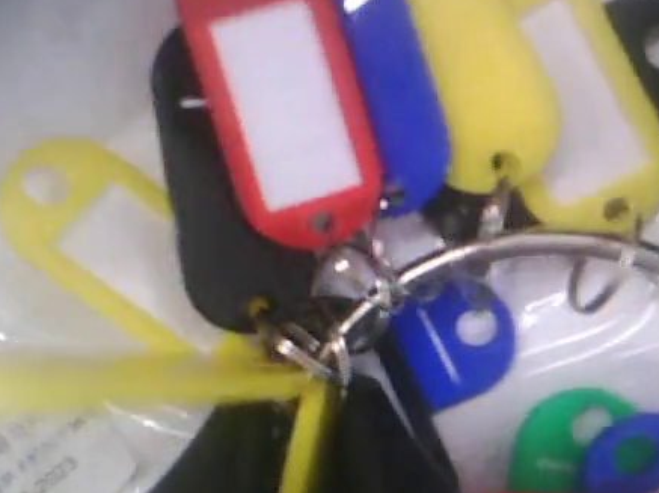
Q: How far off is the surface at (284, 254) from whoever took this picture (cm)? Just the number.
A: 10.6
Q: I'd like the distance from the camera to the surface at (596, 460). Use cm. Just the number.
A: 11.6
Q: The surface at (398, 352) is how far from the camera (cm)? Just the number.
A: 11.4
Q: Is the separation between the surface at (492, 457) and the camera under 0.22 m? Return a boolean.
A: True
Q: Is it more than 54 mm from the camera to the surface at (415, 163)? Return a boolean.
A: True
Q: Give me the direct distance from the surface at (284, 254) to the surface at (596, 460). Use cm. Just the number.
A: 5.7
